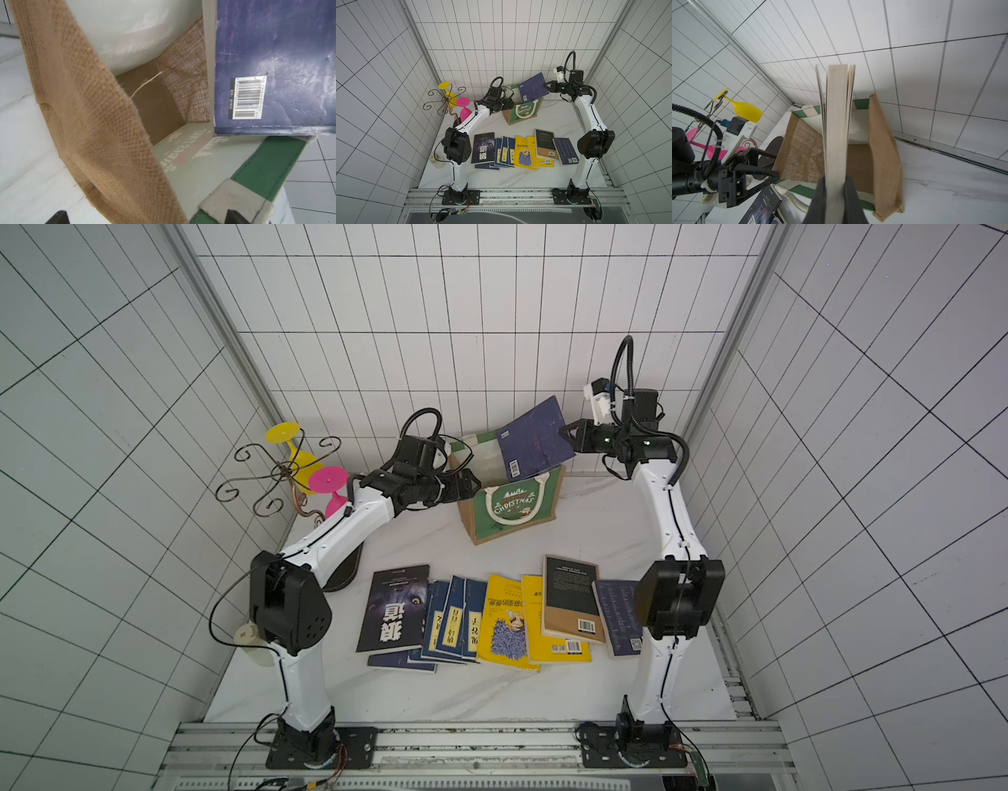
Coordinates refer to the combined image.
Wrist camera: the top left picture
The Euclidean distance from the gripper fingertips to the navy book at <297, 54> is 15.3 centimetres.
